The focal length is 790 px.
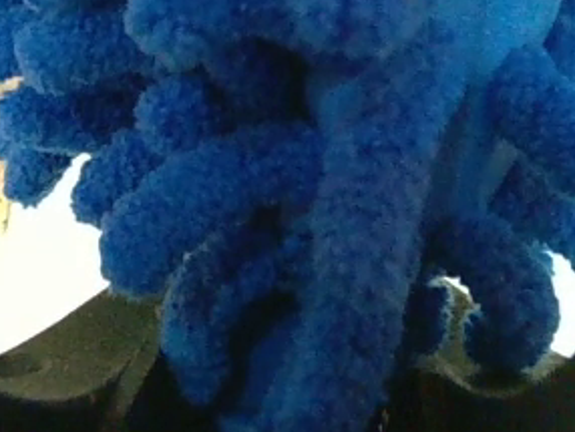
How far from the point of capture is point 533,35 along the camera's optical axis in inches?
2.98

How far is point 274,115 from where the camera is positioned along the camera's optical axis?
0.077 metres

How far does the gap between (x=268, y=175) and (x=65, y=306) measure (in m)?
0.214

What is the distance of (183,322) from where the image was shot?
82 mm

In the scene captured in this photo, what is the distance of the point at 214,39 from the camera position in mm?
69

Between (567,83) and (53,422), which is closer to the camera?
(53,422)

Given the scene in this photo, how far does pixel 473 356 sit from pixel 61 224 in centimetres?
20.7

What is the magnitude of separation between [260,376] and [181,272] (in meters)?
0.014

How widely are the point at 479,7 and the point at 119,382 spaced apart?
0.151 ft

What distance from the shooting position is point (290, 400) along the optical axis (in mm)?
75

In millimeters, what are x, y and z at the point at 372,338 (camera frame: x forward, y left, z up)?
(74, -8, -11)

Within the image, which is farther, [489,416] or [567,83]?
[567,83]

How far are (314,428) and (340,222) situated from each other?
0.062 ft

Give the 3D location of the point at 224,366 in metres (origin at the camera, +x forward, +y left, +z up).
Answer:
(0.085, 0.007, -0.015)

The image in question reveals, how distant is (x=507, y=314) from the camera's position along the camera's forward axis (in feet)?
0.257

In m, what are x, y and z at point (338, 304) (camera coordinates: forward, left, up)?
(0.072, -0.005, -0.008)

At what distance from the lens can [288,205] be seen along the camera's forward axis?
0.078 metres

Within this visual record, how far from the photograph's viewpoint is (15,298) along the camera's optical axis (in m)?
0.274

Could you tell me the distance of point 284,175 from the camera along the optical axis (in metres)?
0.075
